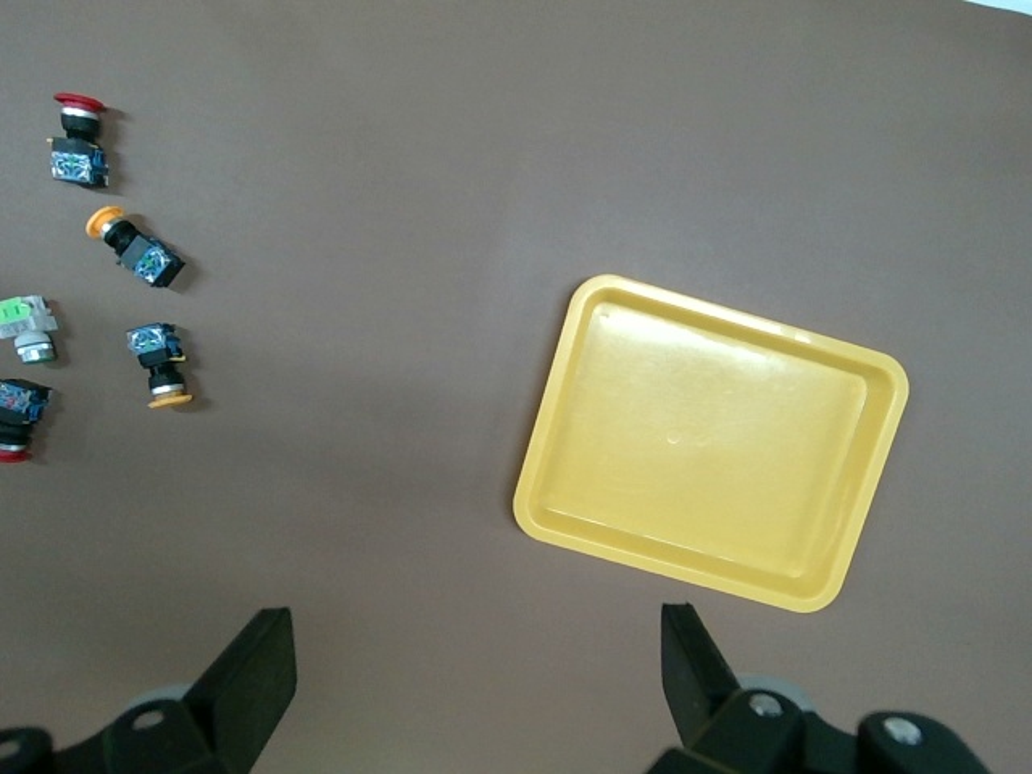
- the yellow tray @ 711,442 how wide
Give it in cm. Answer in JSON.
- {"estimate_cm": 33.0}
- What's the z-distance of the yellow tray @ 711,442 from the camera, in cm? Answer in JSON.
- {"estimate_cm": 62.1}
